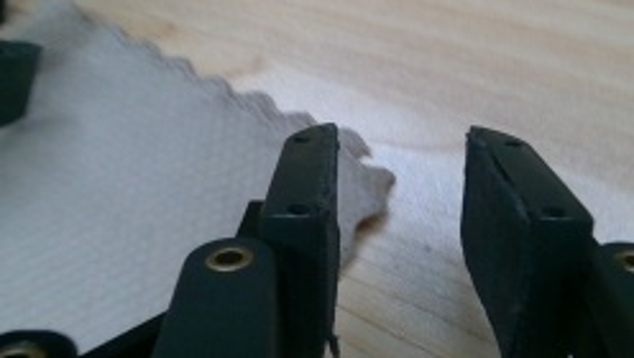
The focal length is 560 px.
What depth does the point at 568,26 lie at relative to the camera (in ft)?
0.47

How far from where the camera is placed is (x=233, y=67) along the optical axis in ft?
0.53

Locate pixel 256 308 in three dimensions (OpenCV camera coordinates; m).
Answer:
(-0.007, 0.014, 0.064)

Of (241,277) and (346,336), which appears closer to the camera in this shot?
(241,277)

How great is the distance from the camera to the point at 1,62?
5.60 inches

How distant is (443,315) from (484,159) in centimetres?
4.7

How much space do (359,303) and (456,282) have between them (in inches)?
0.86

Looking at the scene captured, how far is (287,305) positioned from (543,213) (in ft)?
0.12

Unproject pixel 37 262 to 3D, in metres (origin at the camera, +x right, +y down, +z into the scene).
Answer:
(-0.070, 0.021, 0.145)

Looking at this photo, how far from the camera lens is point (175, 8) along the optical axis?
17.4 cm

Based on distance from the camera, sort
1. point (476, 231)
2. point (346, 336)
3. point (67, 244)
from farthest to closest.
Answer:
point (67, 244) > point (346, 336) > point (476, 231)

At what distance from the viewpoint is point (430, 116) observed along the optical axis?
141 millimetres

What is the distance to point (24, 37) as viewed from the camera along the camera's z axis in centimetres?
18.2

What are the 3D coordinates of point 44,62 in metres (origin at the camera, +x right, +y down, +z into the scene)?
(-0.083, -0.036, 0.175)

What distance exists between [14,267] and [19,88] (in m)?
0.05

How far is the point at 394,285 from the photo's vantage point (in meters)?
0.12

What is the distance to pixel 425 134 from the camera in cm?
13.9

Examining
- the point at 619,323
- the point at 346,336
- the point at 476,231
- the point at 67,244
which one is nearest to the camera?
the point at 619,323

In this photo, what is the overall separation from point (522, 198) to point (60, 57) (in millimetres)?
152

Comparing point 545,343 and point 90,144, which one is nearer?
point 545,343

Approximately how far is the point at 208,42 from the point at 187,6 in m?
0.02

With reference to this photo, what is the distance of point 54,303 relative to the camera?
5.48 inches

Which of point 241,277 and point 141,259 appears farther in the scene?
point 141,259
